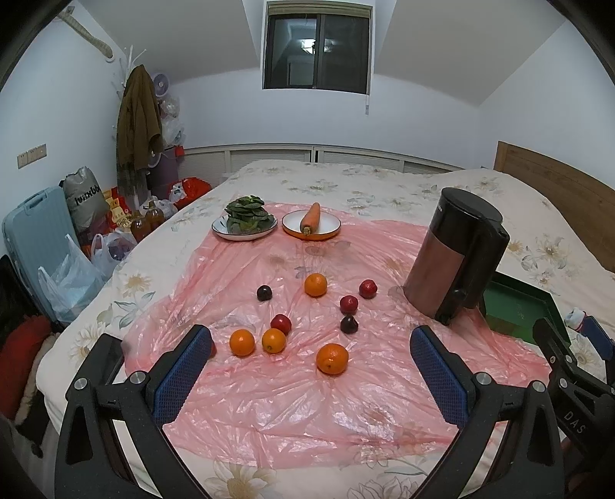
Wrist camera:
- Compute the depth of the spot at (161, 137) in camera coordinates.
- 1.33m
- How far from the camera would you say the spot at (352, 233) is?
- 0.67m
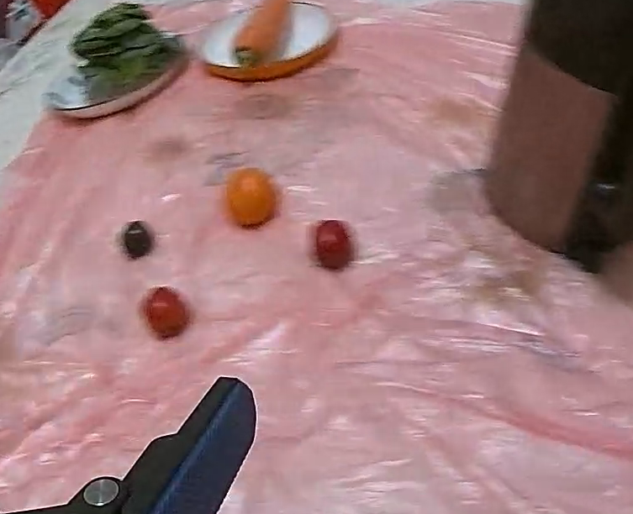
- Compute the depth of the spot at (615, 362) in camera coordinates.
- 0.28m
- How far from the camera would you say the spot at (176, 139) is?
- 0.48m
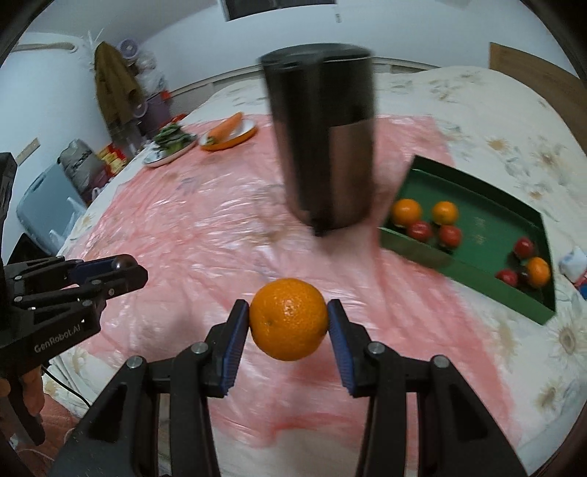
- Compute the depth of the spot at (254, 428) in camera coordinates.
- 0.15m
- How far from the camera would you say the spot at (430, 171) is?
- 0.34m
